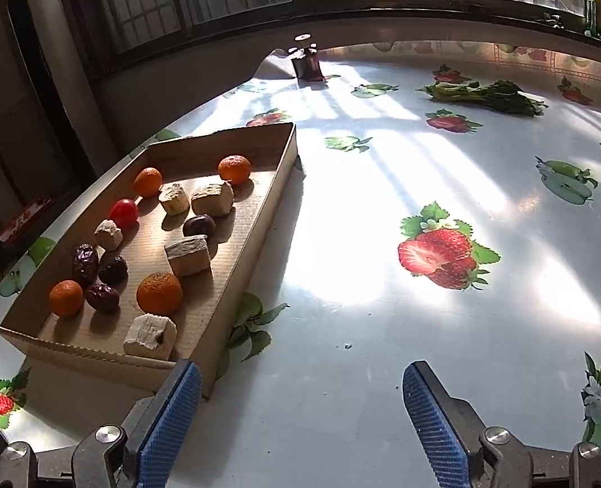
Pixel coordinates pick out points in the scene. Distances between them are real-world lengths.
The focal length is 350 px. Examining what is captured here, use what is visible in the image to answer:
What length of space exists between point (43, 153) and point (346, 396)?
2.08 metres

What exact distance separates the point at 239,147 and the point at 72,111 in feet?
5.61

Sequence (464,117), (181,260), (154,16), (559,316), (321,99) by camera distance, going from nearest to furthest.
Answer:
(559,316) → (181,260) → (464,117) → (321,99) → (154,16)

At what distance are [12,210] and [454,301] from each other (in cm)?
211.8

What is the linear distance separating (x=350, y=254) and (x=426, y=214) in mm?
75

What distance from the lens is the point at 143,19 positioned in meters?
1.59

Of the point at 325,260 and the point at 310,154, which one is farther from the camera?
the point at 310,154

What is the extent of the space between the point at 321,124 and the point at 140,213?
0.26 metres

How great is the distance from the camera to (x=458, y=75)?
22.71 inches

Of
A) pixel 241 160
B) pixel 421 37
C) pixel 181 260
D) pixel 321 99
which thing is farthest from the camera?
pixel 421 37

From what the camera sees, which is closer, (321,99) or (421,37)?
(321,99)

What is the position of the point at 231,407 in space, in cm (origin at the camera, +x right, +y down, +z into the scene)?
(-3.8, 8.8, 16.8)

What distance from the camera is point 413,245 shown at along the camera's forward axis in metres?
0.24

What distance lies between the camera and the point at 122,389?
18.3 cm

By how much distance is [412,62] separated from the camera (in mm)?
630

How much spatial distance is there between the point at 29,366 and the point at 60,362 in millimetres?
61

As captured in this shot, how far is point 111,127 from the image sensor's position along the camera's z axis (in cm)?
188.4

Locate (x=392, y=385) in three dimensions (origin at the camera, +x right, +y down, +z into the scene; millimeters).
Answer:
(48, 72, 163)

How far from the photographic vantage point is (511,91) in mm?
410

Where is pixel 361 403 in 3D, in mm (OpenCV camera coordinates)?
(31, 80, 159)

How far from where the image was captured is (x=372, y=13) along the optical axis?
1.10m

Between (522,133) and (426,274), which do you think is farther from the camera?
(522,133)

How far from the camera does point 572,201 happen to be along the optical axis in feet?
0.82
